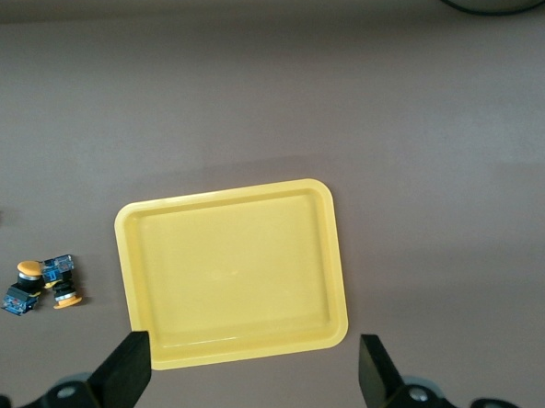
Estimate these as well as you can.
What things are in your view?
A yellow tray, a small blue, black and orange gadget on the left, your two black gripper fingers, and part of a dark curved object at the top right.
Tell me how far into the scene pixel 415,136 sits, measured from the camera.
557 millimeters
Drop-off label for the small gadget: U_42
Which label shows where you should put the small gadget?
U_42
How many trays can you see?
One
what is distance of the yellow tray located at 232,269 to the camera
570 millimeters
Give me the range from the camera to pixel 171,251.
571 millimeters
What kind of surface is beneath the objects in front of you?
A plain grey surface
